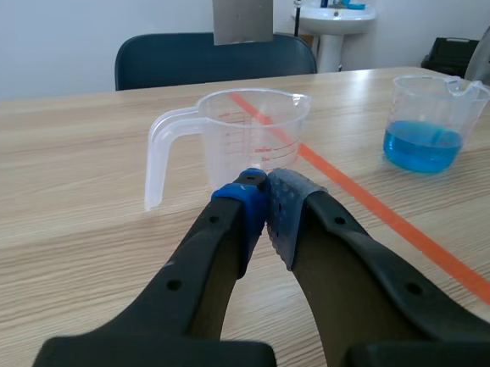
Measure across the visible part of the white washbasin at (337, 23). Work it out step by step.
Real span: about 14.0 cm
Endpoints: (337, 34), (338, 9)
Span in the image = sqrt((338 - 337)^2 + (34 - 9)^2) = 25 px
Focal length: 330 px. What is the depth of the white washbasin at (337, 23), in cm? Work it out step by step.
Depth = focal length * real span / span in the image = 330 * 14.0 / 25 = 184.8 cm
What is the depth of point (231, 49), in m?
0.701
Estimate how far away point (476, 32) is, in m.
2.140
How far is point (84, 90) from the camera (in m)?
0.999
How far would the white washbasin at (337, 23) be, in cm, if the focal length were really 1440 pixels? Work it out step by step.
Depth = focal length * real span / span in the image = 1440 * 14.0 / 25 = 806.4 cm
